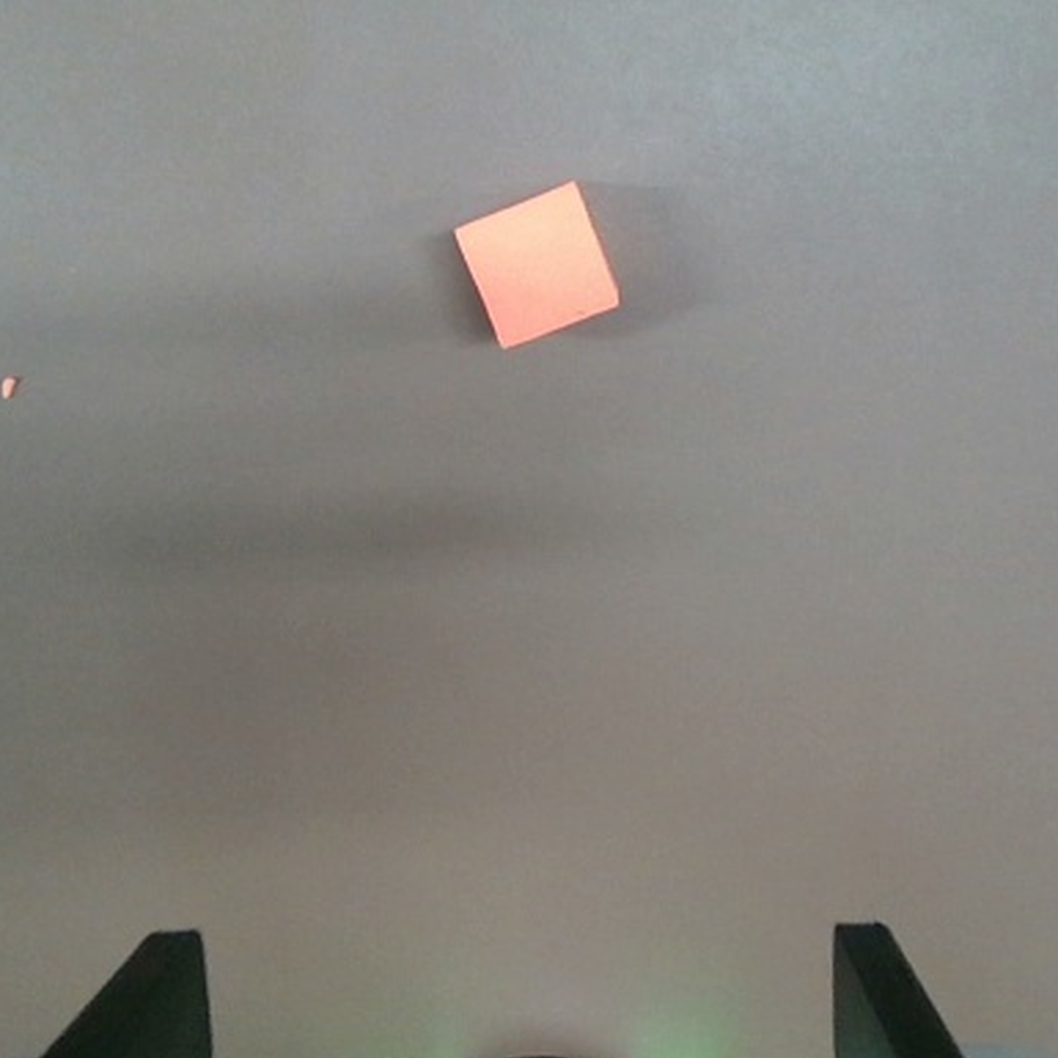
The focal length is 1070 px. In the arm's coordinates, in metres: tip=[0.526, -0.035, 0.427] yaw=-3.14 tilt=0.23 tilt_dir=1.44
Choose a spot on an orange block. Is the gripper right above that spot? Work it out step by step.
Orange block: at (534, 254)
Where the gripper would land: (588, 395)
Error right in the image: about -0.024 m
Error up in the image: about 0.076 m
Image right, in the arm's axes = (cos(yaw), sin(yaw)) = (cos(-3.14), sin(-3.14)) = (-1.000, -0.002)
Image up, in the arm's axes = (-sin(yaw), cos(yaw)) = (0.002, -1.000)
Move = error right * image right + error up * image up = -0.024 * (-1.000, -0.002) + 0.076 * (0.002, -1.000) = (0.024, -0.076) m
Goal = tip + move = (0.526, -0.035) + (0.024, -0.076) = (0.550, -0.111) m
Distance to move = sqrt(0.024^2 + (-0.076)^2) = 0.080 m
Lined up (within 0.02 m)? 0.080 >= 0.02, so no
